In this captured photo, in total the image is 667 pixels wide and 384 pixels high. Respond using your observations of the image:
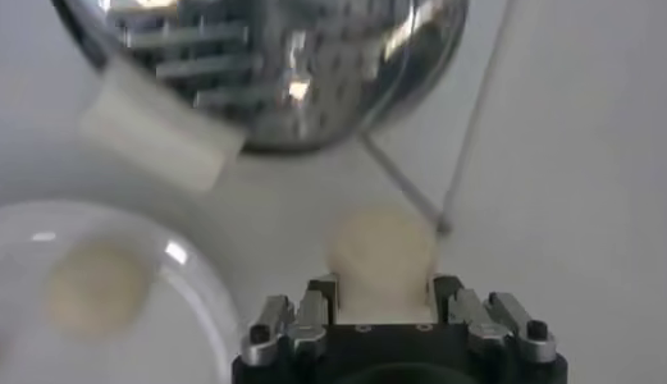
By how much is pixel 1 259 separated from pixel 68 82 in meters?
0.166

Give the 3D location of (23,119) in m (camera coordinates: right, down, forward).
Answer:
(-0.276, -0.065, 0.395)

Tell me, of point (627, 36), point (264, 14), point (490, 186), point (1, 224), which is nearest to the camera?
point (264, 14)

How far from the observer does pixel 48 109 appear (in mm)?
402

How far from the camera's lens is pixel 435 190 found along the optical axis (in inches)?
22.35

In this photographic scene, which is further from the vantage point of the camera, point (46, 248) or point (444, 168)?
point (444, 168)

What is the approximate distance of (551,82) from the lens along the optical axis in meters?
0.631

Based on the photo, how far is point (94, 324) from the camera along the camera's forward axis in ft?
1.320

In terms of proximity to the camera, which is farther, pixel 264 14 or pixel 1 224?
pixel 1 224

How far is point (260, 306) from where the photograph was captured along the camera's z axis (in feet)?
1.533

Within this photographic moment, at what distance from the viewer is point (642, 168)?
0.705 meters

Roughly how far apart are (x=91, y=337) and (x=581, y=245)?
25.82 inches

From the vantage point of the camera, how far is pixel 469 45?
0.596m

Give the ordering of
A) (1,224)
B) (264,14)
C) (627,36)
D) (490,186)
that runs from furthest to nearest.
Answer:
1. (627,36)
2. (490,186)
3. (1,224)
4. (264,14)

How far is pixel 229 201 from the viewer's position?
462 millimetres

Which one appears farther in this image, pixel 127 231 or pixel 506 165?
pixel 506 165

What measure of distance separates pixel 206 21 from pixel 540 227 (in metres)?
0.515

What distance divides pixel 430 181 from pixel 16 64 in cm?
46.0

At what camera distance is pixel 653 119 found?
0.729 meters

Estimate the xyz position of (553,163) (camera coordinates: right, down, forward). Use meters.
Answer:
(0.333, -0.043, 0.612)

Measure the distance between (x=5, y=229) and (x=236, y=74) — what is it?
24.0cm

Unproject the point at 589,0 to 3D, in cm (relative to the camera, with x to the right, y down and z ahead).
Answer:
(43.0, -32.1, 66.9)

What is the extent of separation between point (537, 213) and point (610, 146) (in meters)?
0.219
